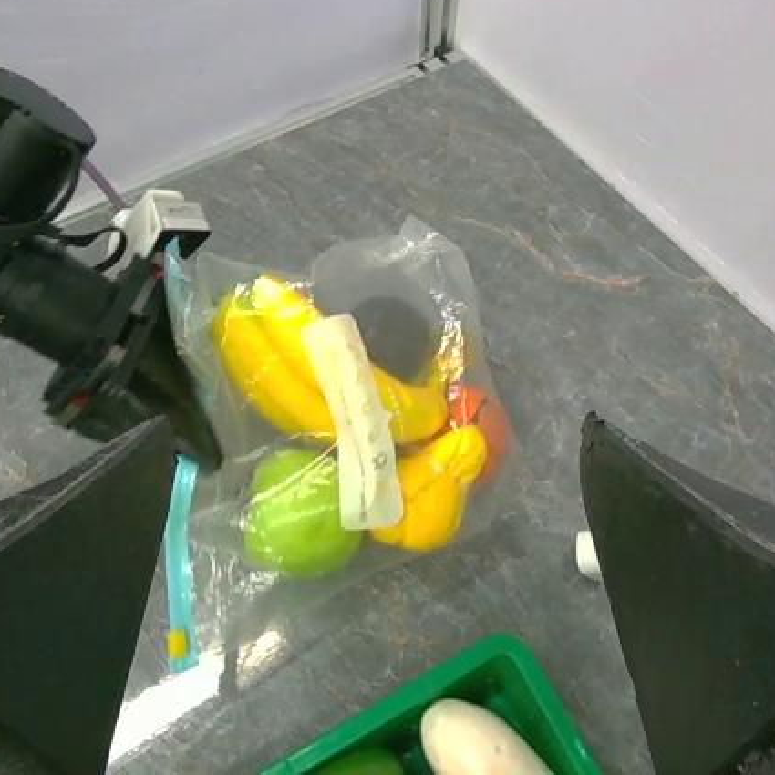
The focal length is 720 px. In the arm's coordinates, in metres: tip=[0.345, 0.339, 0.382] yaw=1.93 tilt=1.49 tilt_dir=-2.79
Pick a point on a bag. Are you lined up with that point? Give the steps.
Bag: at (352, 402)
Spot straight below the gripper: (372, 709)
Error right in the picture: about -0.011 m
Error up in the picture: about 0.130 m
Picture right, in the arm's axes = (cos(yaw), sin(yaw)) = (cos(1.93), sin(1.93)) = (-0.352, 0.936)
Picture up, in the arm's axes = (-sin(yaw), cos(yaw)) = (-0.936, -0.352)
Move = error right * picture right + error up * picture up = -0.011 * (-0.352, 0.936) + 0.130 * (-0.936, -0.352) = (-0.118, -0.056) m
Target = tip + move = (0.345, 0.339) + (-0.118, -0.056) = (0.227, 0.283) m
Length of the move = sqrt((-0.118)^2 + (-0.056)^2) = 0.131 m
Lined up (within 0.02 m)? 0.131 >= 0.02, so no
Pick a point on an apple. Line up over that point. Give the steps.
Apple: at (292, 511)
Spot straight below the gripper: (372, 709)
Error right in the picture: about -0.047 m
Error up in the picture: about 0.089 m
Picture right, in the arm's axes = (cos(yaw), sin(yaw)) = (cos(1.93), sin(1.93)) = (-0.352, 0.936)
Picture up, in the arm's axes = (-sin(yaw), cos(yaw)) = (-0.936, -0.352)
Move = error right * picture right + error up * picture up = -0.047 * (-0.352, 0.936) + 0.089 * (-0.936, -0.352) = (-0.067, -0.075) m
Target = tip + move = (0.345, 0.339) + (-0.067, -0.075) = (0.278, 0.264) m
Length of the move = sqrt((-0.067)^2 + (-0.075)^2) = 0.101 m
Already lined up (within 0.02 m)? 0.101 >= 0.02, so no
